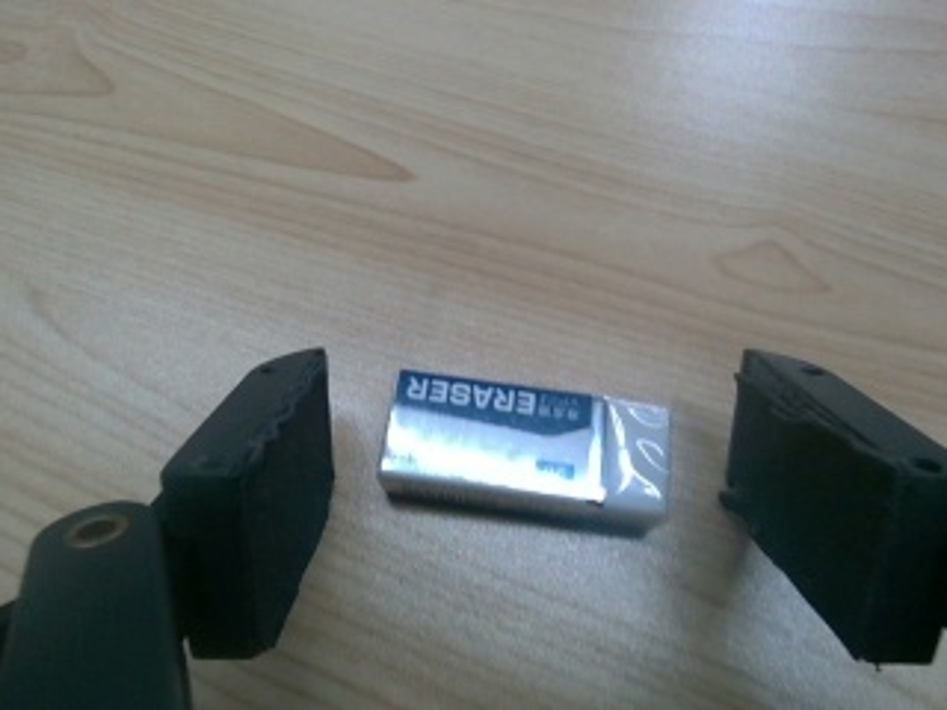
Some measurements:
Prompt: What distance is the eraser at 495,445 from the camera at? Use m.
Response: 0.097

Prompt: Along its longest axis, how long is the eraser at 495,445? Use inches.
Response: 1.7

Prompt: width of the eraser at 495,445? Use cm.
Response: 1.8

